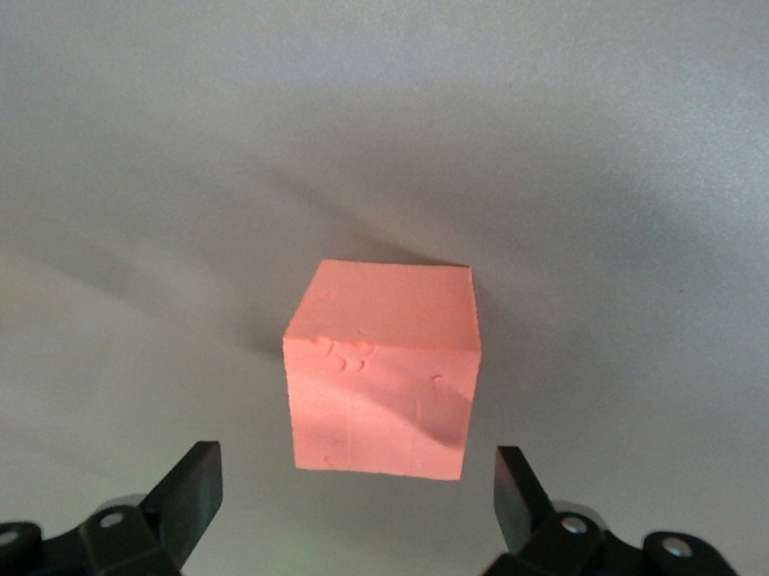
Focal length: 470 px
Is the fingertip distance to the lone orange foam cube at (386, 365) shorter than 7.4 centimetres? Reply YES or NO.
YES
